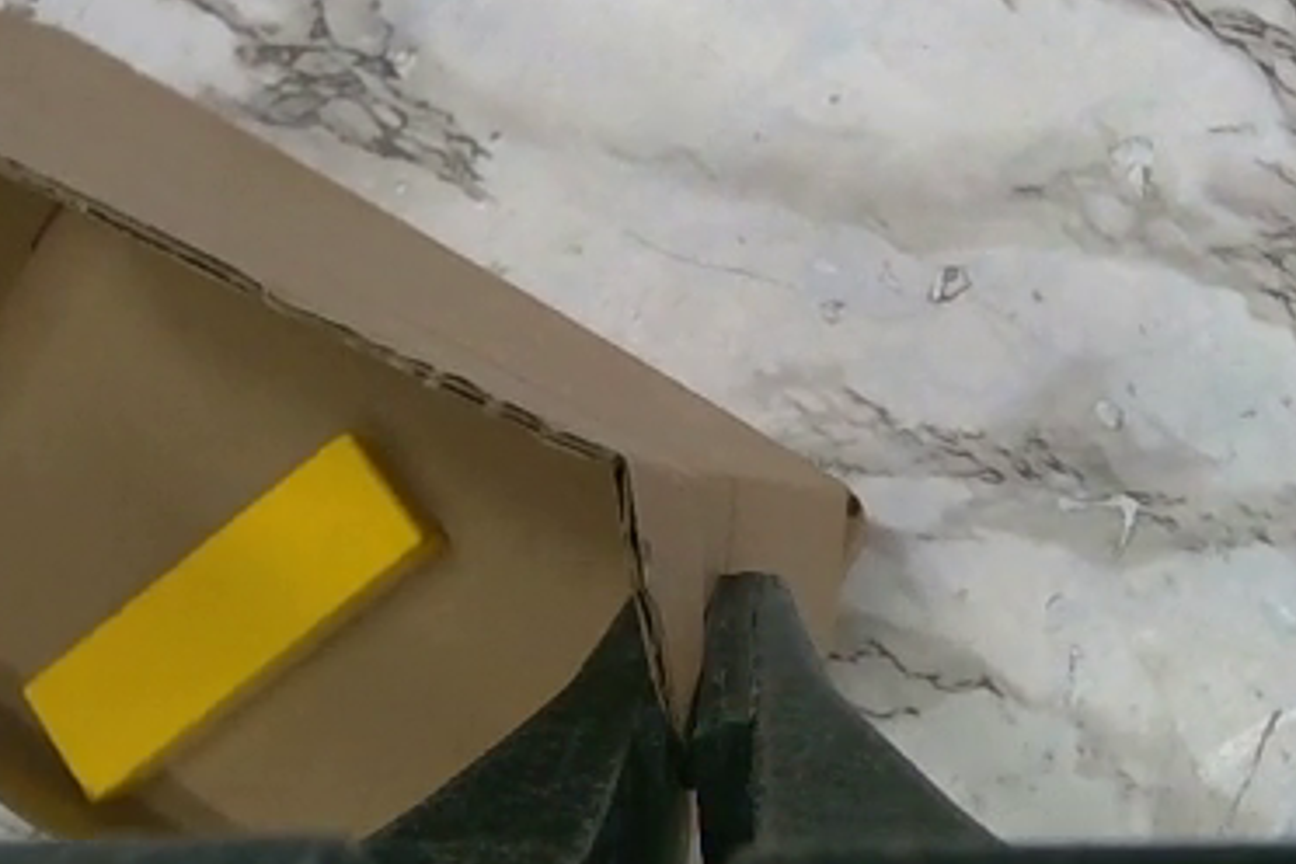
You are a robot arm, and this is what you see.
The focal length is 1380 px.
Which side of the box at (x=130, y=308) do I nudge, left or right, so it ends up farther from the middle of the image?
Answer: right
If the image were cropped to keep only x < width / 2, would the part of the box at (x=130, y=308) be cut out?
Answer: no
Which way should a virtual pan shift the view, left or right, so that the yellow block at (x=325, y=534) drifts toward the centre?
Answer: left
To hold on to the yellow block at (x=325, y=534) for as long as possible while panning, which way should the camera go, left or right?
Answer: left
